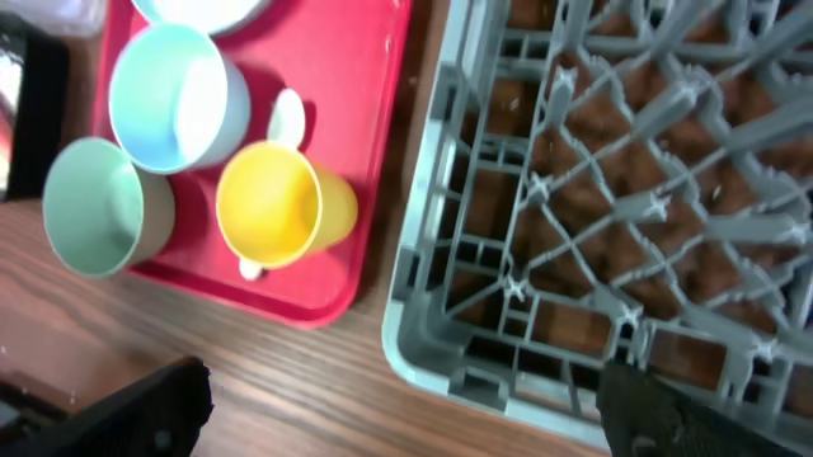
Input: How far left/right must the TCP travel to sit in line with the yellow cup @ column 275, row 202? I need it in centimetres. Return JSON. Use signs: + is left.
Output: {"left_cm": 9.5}
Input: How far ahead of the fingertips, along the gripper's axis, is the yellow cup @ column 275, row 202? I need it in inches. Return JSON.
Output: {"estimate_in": 8.3}
